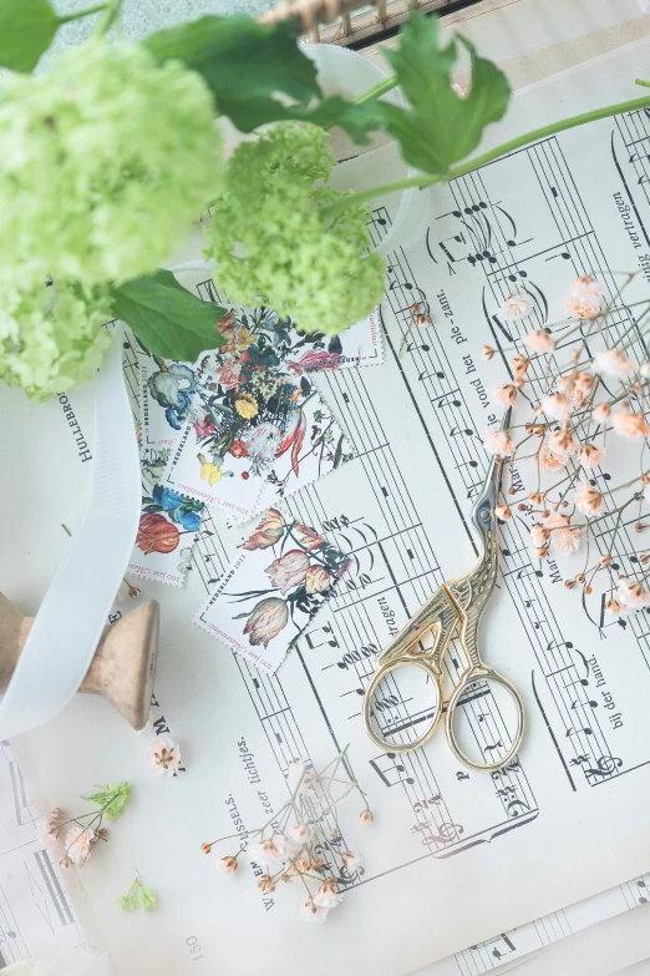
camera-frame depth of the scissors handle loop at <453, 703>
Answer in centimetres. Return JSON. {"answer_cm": 32.4}
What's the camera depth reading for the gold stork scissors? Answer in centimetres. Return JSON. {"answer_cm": 32.3}
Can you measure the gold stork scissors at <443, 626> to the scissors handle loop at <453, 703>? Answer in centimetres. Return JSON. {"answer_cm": 2.1}
